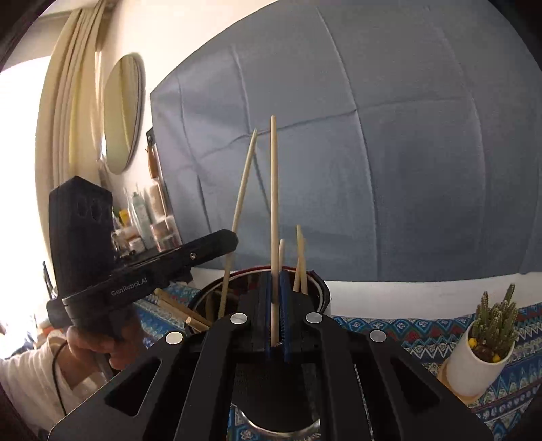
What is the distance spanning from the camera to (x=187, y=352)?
0.209ft

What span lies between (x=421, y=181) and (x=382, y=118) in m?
0.113

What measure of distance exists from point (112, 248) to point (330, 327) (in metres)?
0.199

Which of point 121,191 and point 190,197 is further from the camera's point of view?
point 121,191

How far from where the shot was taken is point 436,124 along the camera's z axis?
0.211 metres

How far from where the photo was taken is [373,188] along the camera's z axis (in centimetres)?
30.1

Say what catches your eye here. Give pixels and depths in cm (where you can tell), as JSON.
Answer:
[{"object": "round mirror", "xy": [122, 112]}, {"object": "tablecloth", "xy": [390, 325], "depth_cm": 24.9}, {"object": "cactus", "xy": [488, 339]}]

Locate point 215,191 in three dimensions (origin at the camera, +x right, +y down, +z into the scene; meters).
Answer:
(-0.132, -0.081, 0.486)

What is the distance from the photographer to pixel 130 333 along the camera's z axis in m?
0.130

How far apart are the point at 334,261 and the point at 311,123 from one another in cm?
25.4

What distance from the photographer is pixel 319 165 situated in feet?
1.103

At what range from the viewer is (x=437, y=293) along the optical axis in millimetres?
280

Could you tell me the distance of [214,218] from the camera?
1.705 ft

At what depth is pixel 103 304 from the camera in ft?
0.293

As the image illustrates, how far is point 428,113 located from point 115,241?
1.089m

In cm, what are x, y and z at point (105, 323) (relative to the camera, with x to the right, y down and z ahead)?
(-12.6, 7.5, 10.8)

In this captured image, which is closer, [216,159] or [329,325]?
[329,325]
